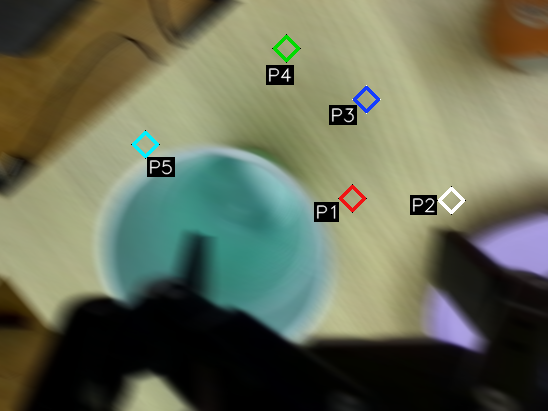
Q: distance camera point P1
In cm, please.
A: 27.6 centimetres
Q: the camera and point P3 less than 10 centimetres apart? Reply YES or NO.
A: NO
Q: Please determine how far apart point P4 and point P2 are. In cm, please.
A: 14.0 centimetres
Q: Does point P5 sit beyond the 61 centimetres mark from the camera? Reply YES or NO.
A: NO
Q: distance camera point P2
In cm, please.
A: 27.3 centimetres
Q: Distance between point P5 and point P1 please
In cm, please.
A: 14.2 centimetres
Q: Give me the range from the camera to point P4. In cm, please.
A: 25.4 centimetres
